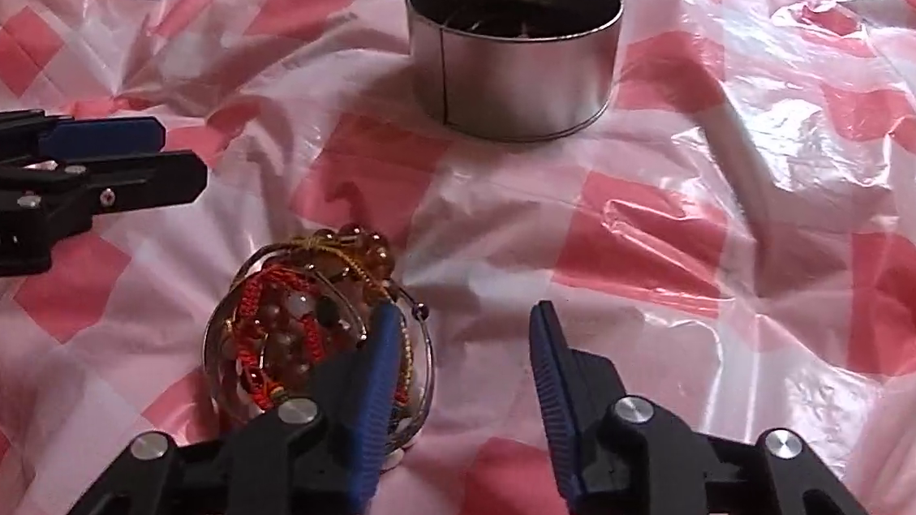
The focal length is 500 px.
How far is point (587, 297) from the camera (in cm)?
15.4
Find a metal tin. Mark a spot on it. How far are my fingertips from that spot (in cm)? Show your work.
Where the fingertips would meet: pixel (469, 334), depth: about 12.9 cm
Metal tin: pixel (524, 60), depth: about 18.9 cm
Forward = object depth - fingertip depth = 18.9 - 12.9 = 6.0 cm
Right of the fingertips: about 2.2 cm
Down from the fingertips: about -9.0 cm
Total distance = sqrt(forward^2 + right^2 + down^2) = sqrt(6.0^2 + 2.2^2 + (-9.0)^2) = 11.0 cm
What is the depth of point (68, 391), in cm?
13.3
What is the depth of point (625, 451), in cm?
7.1
